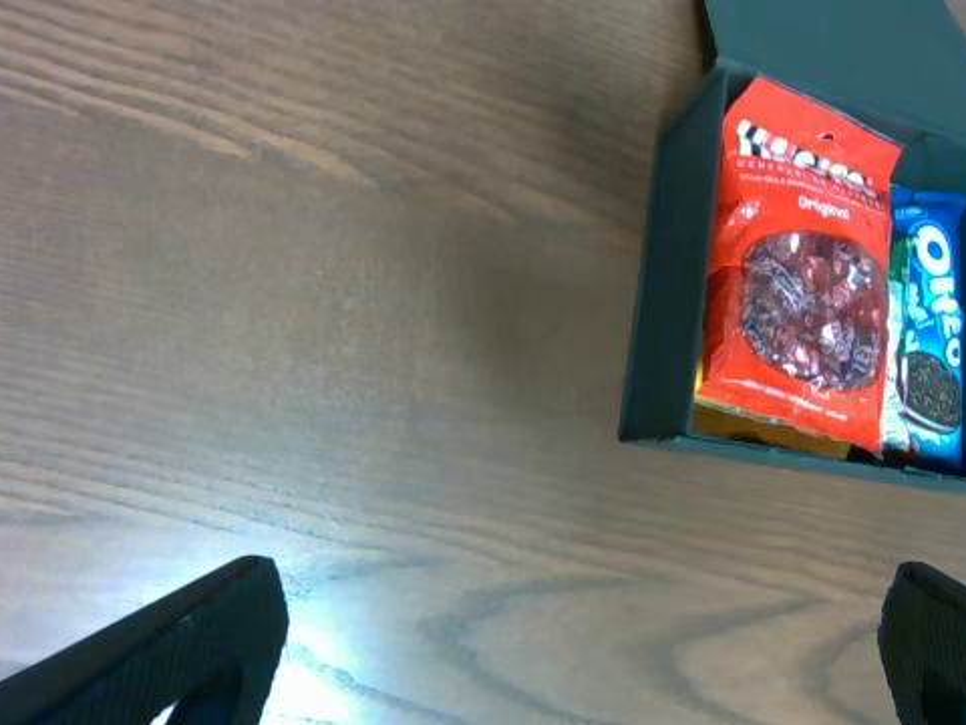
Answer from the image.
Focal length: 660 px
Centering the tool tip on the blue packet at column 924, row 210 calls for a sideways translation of 0.21 meters right.
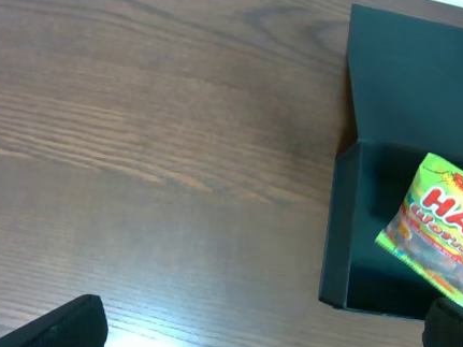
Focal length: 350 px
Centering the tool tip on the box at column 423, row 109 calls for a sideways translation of 0.20 meters right.
